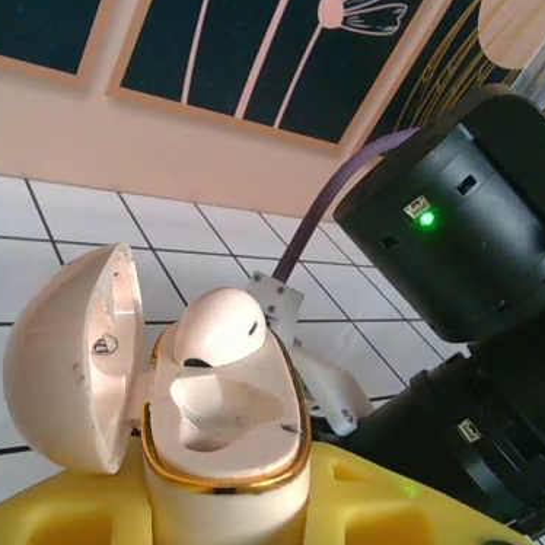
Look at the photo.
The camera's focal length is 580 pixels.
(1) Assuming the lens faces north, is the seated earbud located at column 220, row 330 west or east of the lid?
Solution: east
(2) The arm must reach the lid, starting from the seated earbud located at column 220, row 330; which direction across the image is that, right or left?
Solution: left
